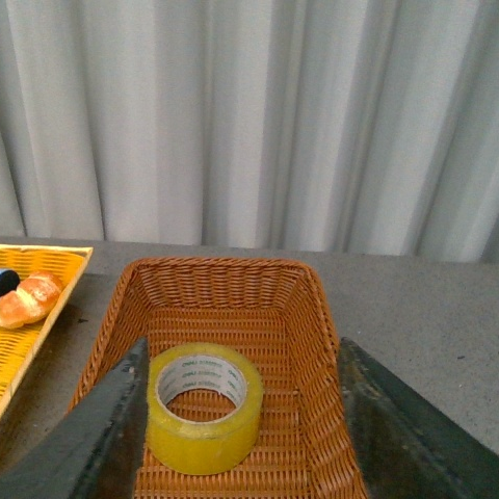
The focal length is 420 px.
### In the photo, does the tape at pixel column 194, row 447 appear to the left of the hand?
Yes.

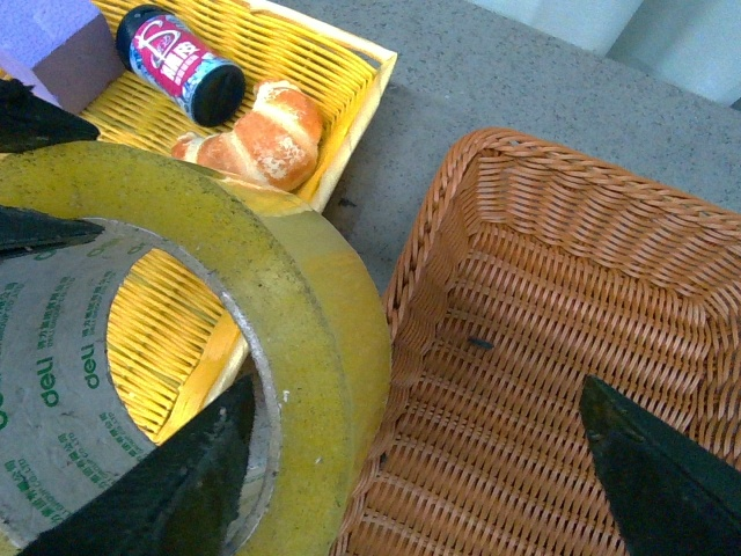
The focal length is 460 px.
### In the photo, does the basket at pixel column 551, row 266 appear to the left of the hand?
No.

